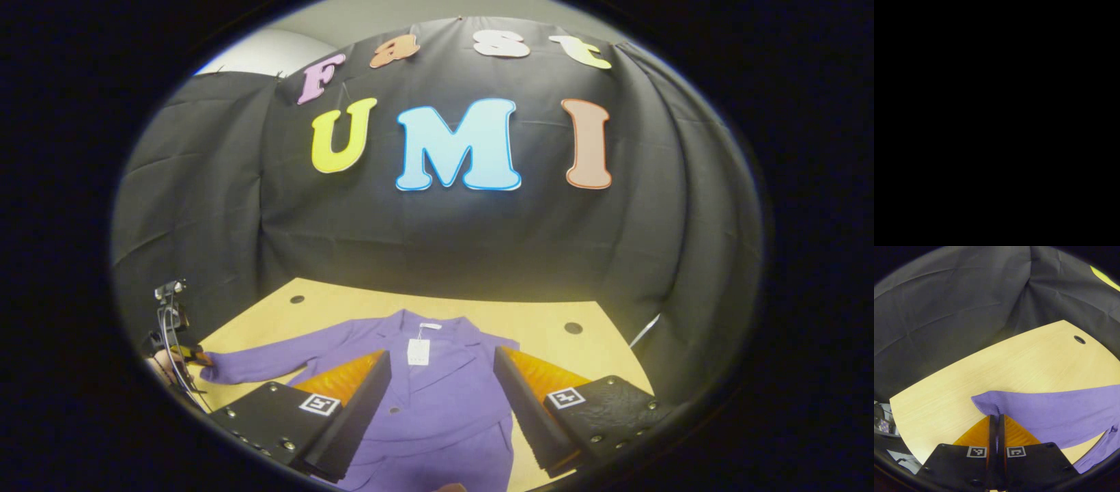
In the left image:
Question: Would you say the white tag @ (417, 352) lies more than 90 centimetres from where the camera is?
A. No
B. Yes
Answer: A

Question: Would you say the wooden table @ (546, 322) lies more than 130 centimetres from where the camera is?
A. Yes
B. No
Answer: B

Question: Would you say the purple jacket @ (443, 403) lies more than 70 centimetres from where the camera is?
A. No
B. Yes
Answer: A

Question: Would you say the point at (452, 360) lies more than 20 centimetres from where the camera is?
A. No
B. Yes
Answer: B

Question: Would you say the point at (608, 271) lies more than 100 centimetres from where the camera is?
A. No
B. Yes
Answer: A

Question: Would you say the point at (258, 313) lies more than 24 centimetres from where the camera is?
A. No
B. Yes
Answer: B

